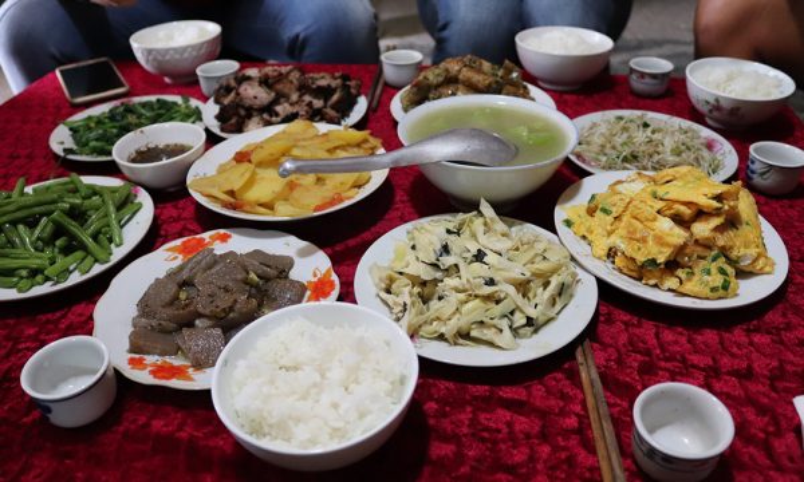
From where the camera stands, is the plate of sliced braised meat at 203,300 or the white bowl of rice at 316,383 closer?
Going with the white bowl of rice.
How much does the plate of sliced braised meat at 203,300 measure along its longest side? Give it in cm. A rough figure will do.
I'd put the plate of sliced braised meat at 203,300 at 19 centimeters.
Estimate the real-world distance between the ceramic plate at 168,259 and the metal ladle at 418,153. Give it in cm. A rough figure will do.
approx 24 centimeters
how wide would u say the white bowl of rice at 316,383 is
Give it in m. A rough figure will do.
The white bowl of rice at 316,383: about 0.13 meters.
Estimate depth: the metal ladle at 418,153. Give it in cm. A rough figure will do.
Roughly 69 centimeters.
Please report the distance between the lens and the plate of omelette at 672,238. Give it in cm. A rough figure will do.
61 centimeters or so.
